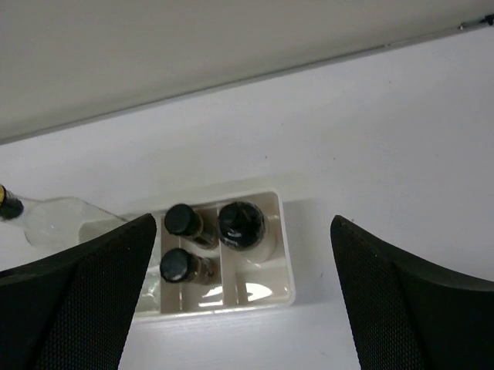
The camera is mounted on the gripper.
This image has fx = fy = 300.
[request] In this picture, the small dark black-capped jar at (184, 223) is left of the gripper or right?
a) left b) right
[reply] a
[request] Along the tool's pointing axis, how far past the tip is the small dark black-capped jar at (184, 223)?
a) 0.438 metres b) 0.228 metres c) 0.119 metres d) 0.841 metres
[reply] c
